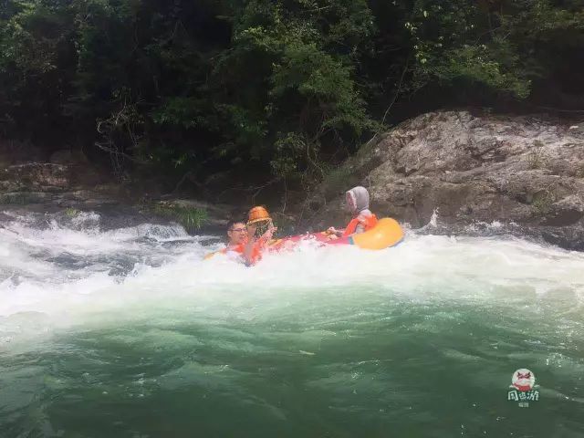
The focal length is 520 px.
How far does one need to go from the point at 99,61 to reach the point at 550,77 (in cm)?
1067

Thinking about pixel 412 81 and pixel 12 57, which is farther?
pixel 12 57

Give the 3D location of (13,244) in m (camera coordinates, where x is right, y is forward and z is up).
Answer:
(-4.22, 7.88, -0.38)

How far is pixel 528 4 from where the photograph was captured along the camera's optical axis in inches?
397

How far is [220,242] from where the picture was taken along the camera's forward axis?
9.64 metres

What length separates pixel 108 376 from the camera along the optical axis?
10.2 ft

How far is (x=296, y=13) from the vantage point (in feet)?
34.8

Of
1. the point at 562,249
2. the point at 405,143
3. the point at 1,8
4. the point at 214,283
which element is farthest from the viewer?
the point at 1,8

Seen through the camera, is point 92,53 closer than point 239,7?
No

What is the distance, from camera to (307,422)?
2.58 metres

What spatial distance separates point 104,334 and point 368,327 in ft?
6.54

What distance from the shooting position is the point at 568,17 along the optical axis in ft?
30.5

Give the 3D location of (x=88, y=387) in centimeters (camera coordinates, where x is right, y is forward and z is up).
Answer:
(-116, 295, -95)

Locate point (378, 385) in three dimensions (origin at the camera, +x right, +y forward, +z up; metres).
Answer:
(0.48, 2.93, -0.94)

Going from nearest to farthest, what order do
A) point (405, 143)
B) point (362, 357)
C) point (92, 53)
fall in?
1. point (362, 357)
2. point (405, 143)
3. point (92, 53)

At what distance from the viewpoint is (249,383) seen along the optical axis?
3.00 metres

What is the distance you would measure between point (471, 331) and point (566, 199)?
440cm

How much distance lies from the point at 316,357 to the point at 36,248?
6247mm

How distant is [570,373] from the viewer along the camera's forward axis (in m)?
2.99

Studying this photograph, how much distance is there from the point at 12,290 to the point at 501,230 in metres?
6.15

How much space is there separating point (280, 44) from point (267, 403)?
8.34m

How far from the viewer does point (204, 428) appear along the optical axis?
2.53 m

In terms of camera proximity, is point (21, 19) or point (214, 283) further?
point (21, 19)
